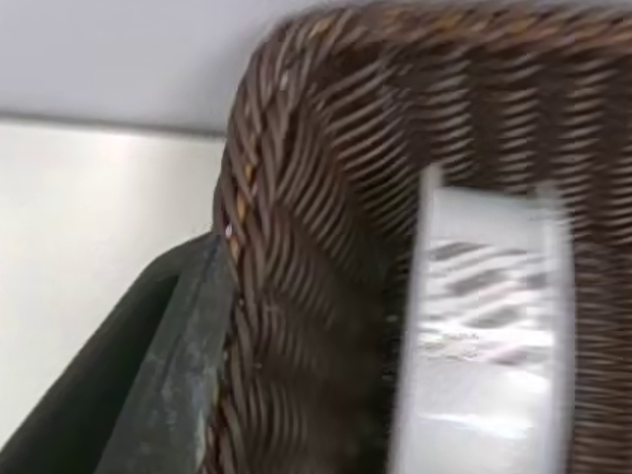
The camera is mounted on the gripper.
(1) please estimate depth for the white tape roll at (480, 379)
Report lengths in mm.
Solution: Roughly 231 mm.
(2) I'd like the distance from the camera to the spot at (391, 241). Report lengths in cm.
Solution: Roughly 35 cm from the viewpoint.
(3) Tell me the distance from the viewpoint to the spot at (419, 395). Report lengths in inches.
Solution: Roughly 9 in.
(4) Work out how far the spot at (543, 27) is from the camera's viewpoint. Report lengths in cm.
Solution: About 27 cm.
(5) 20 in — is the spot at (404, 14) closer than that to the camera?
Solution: Yes
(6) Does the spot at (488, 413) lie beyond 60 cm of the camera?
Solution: No
